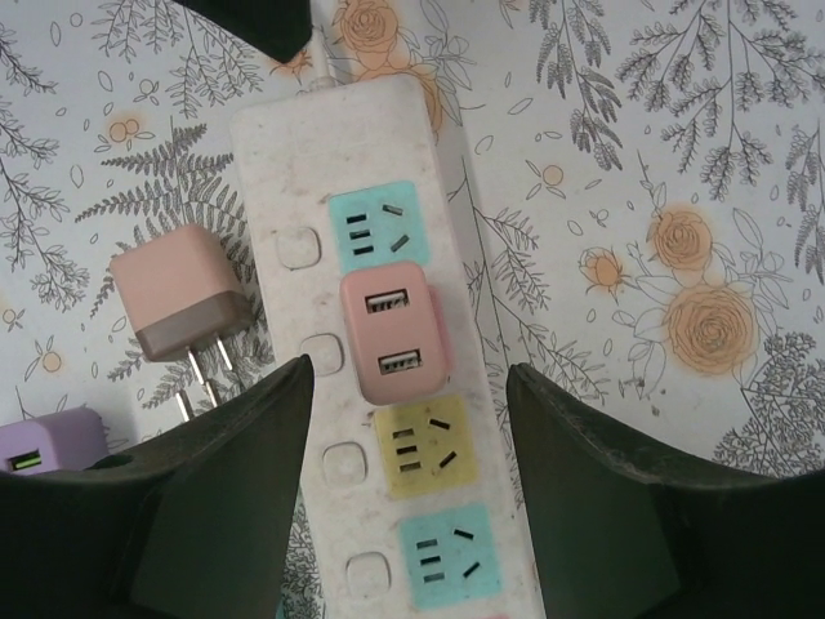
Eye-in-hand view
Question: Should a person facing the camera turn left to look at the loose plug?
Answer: No

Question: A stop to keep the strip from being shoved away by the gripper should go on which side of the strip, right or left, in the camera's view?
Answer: Left

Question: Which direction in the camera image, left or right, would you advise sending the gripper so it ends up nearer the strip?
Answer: Left

